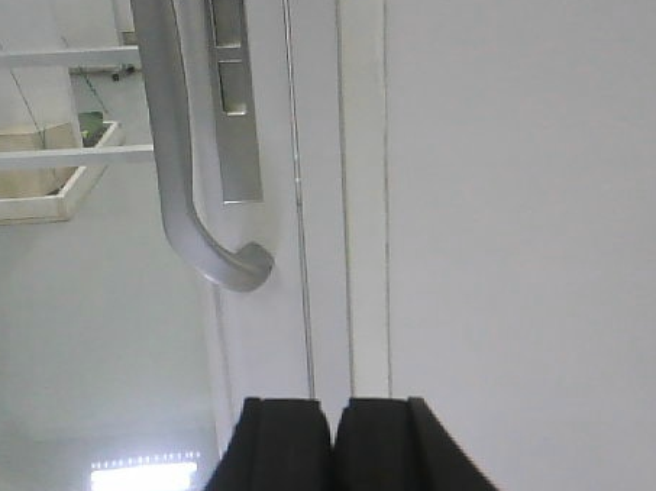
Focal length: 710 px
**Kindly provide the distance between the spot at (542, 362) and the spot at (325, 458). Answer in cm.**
53.0

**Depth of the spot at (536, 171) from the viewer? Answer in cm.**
52.6

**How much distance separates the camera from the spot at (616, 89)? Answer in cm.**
50.6

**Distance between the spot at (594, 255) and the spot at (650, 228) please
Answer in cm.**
4.6

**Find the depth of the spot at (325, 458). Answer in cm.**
9.5

